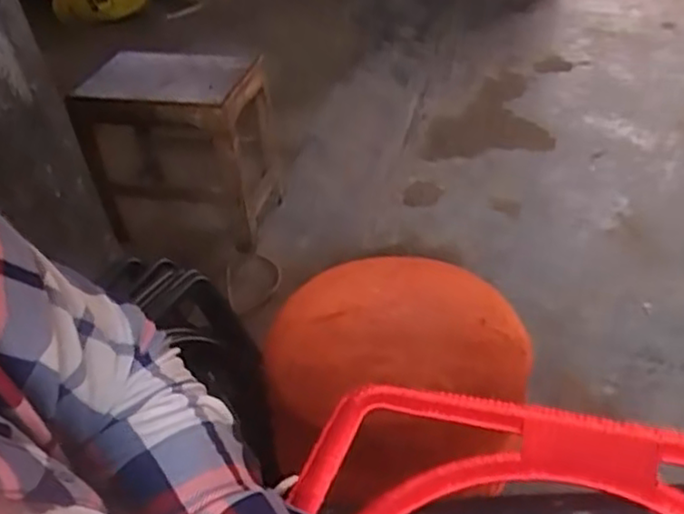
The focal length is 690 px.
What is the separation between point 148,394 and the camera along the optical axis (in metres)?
0.37

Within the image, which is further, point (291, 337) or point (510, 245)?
point (510, 245)

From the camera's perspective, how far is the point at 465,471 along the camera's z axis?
0.42 metres

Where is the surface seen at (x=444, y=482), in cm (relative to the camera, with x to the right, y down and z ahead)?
(6.2, 13.7, 41.4)

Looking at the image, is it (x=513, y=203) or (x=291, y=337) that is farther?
(x=513, y=203)

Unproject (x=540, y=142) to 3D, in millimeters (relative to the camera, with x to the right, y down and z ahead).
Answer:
(499, -287, 1718)

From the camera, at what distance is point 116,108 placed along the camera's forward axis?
1.16 m

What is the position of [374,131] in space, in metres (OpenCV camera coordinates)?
(0.079, -0.307, 1.679)

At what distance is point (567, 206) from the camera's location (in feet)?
4.63

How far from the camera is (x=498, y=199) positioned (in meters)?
1.43

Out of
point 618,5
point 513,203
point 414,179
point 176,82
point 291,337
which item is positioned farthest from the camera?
point 618,5

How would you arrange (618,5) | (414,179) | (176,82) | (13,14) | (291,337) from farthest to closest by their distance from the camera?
(618,5)
(414,179)
(176,82)
(291,337)
(13,14)

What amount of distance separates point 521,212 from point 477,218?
8.9 centimetres

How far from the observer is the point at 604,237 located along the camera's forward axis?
1.30 m

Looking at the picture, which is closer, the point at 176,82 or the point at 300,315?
the point at 300,315

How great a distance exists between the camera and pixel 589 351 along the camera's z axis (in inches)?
43.67

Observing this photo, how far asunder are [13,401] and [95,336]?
6.9cm

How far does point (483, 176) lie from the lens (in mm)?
1511

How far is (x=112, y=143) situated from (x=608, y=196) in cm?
97.7

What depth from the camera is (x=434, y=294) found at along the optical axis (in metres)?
0.81

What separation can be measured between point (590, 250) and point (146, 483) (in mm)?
1111

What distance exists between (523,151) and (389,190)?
0.32 m

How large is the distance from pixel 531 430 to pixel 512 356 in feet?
0.99
